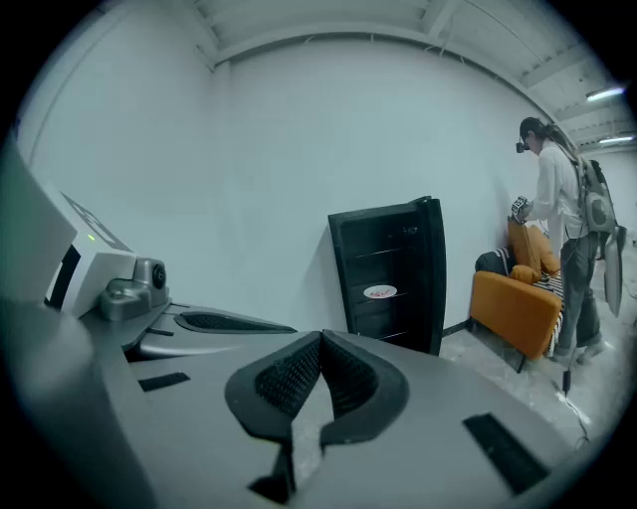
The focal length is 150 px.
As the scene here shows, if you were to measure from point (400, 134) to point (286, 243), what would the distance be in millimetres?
1018

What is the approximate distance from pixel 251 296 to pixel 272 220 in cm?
52.6

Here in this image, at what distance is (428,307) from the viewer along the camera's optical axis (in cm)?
54.7

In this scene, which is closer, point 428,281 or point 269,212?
point 428,281

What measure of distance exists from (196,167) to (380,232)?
1.317 metres

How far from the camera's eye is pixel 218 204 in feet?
2.772

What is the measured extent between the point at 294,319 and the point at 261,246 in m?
0.537

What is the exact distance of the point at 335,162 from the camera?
79.8cm

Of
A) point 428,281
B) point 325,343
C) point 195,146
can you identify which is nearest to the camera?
point 325,343

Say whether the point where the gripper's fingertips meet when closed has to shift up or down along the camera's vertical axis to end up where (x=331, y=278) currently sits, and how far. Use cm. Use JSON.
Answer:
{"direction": "down", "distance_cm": 9.9}

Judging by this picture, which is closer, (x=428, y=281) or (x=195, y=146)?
(x=428, y=281)

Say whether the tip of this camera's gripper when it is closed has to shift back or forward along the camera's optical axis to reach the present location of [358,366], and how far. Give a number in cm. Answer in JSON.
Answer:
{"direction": "back", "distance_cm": 4.0}

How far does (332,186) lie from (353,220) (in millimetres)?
402

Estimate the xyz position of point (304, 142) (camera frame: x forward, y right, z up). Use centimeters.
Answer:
(78.4, -9.6, 67.6)

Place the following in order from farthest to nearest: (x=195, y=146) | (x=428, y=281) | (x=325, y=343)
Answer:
1. (x=195, y=146)
2. (x=428, y=281)
3. (x=325, y=343)

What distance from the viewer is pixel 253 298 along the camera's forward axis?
940 millimetres

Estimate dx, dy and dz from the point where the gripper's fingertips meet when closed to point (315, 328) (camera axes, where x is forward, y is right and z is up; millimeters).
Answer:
(876, -28, -465)

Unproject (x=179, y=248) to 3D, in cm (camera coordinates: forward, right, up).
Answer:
(87.7, -104.2, 4.6)

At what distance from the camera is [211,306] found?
95.2cm

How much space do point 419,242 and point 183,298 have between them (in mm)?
1612

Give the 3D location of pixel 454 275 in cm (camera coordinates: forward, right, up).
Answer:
(87.1, 97.4, -15.8)

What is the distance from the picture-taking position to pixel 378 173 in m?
0.799

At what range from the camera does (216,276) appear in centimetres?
91.7

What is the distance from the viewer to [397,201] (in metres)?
0.820

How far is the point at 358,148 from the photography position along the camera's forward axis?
779 millimetres

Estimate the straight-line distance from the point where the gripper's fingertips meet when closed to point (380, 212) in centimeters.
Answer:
51.4
